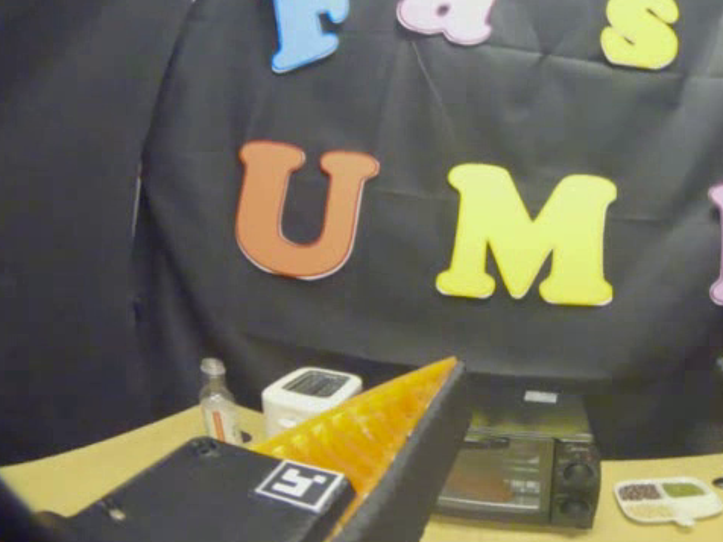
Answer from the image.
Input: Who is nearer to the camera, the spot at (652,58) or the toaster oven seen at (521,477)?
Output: the toaster oven seen at (521,477)
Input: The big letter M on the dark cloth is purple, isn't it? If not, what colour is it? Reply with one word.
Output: Yellow
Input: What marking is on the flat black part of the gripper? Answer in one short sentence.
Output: It has a square black-and-white marker, like a printed tag.
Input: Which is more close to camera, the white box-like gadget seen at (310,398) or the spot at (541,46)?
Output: the white box-like gadget seen at (310,398)
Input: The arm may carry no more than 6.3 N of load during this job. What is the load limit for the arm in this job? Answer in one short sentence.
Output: The load limit for the arm is 6.3 N.
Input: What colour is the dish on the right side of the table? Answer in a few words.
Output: White or off-white
